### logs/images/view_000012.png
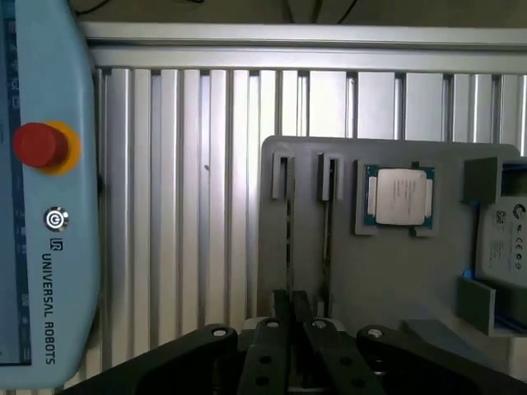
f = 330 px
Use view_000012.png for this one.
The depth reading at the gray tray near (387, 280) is 26 centimetres.
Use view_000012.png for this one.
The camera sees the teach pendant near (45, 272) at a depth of 23 centimetres.
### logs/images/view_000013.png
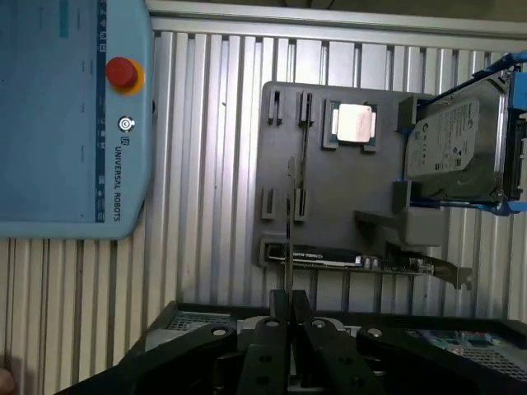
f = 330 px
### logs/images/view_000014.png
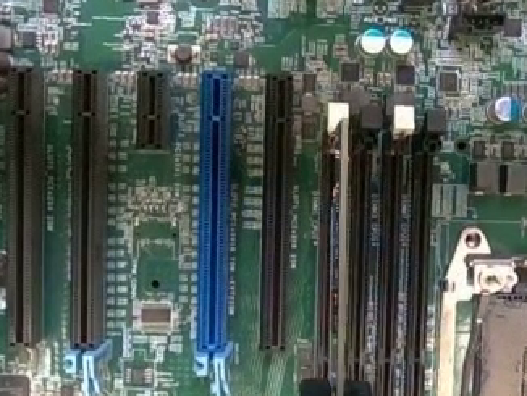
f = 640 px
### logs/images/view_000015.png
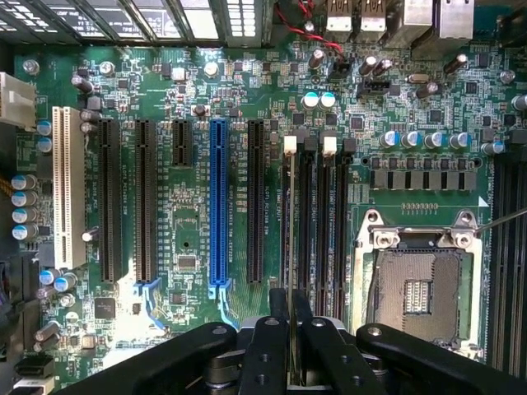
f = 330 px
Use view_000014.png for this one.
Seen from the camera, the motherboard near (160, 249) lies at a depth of 21 centimetres.
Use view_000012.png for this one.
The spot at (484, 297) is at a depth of 23 centimetres.
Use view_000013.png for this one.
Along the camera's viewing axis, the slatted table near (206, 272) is 39 centimetres out.
